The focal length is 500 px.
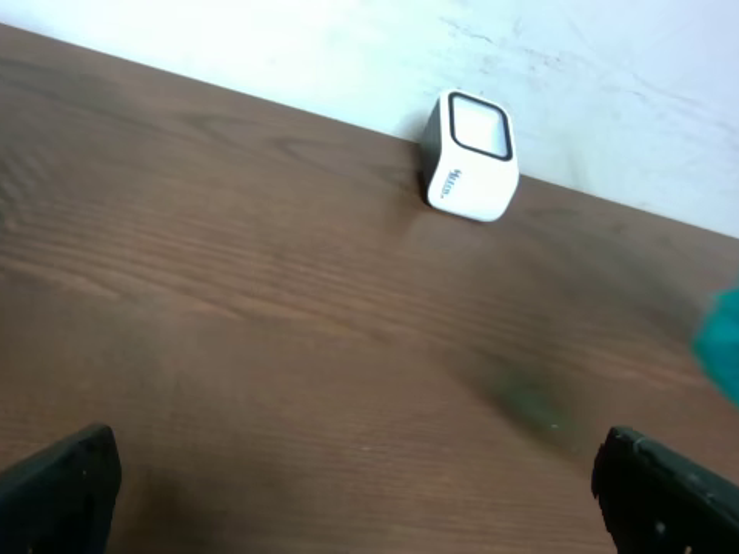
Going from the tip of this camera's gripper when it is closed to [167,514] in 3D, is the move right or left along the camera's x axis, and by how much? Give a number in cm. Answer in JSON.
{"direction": "left", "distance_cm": 8.6}

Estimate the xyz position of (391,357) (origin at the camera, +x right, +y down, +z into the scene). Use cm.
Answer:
(1.5, 5.5, 34.1)

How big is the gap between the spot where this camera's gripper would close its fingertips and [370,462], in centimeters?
19.3

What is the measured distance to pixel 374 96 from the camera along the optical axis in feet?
1.928

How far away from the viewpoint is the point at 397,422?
0.996ft

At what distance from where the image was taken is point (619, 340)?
463mm

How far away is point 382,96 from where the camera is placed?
589mm

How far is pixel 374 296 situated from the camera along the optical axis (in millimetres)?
384

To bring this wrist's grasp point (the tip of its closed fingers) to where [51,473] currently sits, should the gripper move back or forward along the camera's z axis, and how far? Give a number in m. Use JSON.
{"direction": "back", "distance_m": 0.020}

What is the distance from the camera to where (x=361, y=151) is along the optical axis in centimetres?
56.1

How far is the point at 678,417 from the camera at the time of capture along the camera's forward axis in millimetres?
408

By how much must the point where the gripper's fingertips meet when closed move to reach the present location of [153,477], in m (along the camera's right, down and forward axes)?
(-0.096, 0.059, 0.132)

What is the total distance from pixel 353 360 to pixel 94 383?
0.497 ft

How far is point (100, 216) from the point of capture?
0.340 m

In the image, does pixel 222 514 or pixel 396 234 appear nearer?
pixel 222 514

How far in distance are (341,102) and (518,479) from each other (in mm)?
450

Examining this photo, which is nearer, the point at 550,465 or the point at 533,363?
the point at 550,465

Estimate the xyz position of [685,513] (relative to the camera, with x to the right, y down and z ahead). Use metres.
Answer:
(0.043, 0.032, 0.069)

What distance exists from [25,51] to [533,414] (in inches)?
21.81

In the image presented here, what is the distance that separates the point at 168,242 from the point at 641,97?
59.0cm

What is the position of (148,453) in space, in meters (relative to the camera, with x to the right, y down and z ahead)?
(-0.106, 0.085, 0.235)

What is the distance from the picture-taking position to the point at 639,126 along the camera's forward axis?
0.654m

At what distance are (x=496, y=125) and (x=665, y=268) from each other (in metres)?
0.290

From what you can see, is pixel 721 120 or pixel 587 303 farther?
pixel 721 120

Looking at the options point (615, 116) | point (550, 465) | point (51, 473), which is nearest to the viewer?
point (51, 473)

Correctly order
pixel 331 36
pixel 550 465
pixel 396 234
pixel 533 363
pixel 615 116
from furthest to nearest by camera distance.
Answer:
pixel 615 116, pixel 331 36, pixel 396 234, pixel 533 363, pixel 550 465

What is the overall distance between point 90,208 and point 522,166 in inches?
20.86
